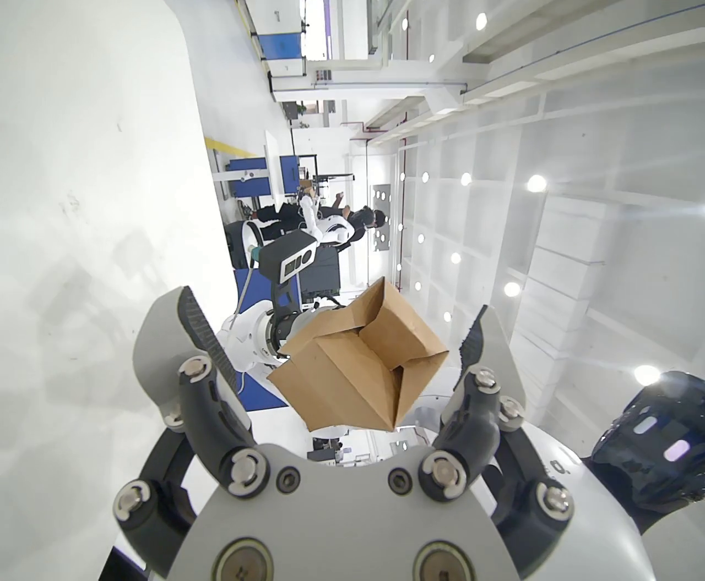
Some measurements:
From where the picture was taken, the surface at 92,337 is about 23.4 cm away.
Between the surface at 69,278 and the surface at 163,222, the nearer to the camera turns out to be the surface at 69,278.
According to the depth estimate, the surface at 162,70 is 38.6 cm from the camera.
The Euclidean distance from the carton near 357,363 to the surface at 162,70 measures 54.0 cm.
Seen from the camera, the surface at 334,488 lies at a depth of 5.8 cm.
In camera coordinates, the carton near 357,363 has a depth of 19.4 cm.
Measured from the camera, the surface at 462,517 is 5.2 cm away.
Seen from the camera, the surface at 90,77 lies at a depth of 24.1 cm.
